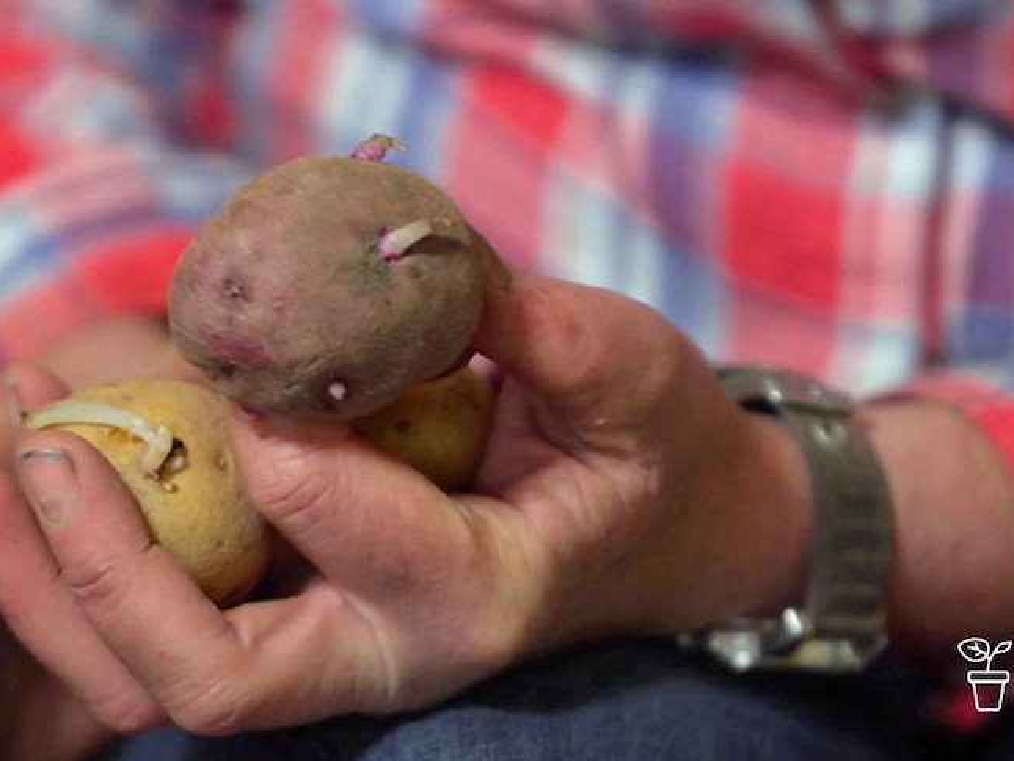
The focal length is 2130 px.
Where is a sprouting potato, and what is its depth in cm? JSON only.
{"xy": [328, 286], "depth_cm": 38.9}
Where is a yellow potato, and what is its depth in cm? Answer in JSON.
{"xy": [175, 473], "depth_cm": 43.0}
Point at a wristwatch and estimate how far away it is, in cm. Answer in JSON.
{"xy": [834, 543], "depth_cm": 49.9}
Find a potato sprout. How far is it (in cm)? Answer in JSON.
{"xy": [115, 419], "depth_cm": 43.6}
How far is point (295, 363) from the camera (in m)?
0.390
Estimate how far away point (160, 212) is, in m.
0.666
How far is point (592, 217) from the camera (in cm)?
62.0
